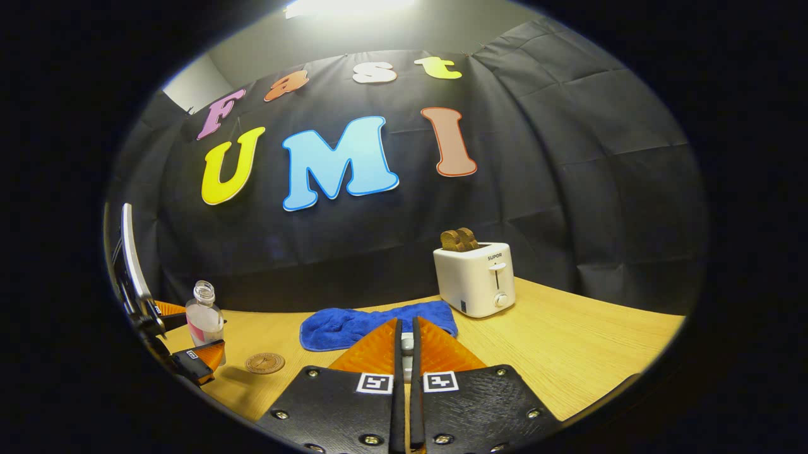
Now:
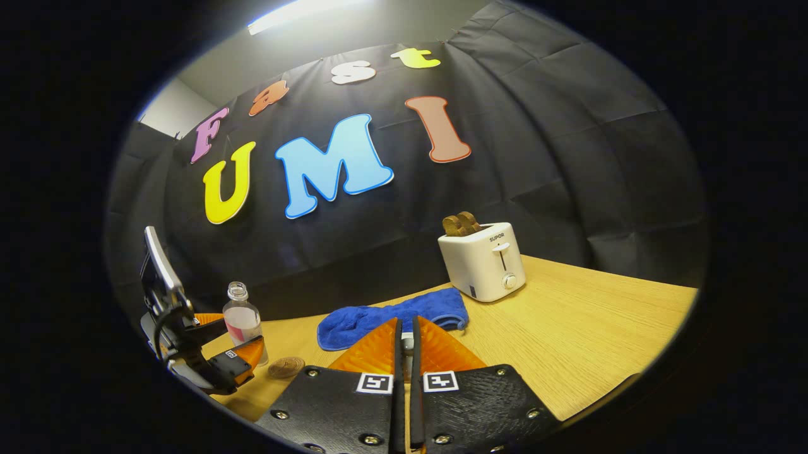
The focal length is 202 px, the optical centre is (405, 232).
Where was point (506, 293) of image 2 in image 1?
[496, 311]
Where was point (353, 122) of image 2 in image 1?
[367, 123]
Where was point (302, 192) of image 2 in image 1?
[303, 185]
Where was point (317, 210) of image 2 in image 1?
[316, 206]
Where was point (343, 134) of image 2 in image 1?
[354, 133]
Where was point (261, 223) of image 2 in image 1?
[256, 211]
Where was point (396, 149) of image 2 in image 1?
[404, 156]
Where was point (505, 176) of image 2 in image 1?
[506, 197]
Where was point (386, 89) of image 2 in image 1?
[404, 94]
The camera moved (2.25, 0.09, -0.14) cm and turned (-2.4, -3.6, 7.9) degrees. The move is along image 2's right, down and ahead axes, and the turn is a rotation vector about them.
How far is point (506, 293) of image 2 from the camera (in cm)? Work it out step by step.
In image 1: (496, 311)
Lens distortion: too large to triangulate
Estimated depth ≈ 29.2 cm
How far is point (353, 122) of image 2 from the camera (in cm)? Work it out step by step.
In image 1: (367, 123)
Lens distortion: too large to triangulate
Estimated depth ≈ 50.1 cm
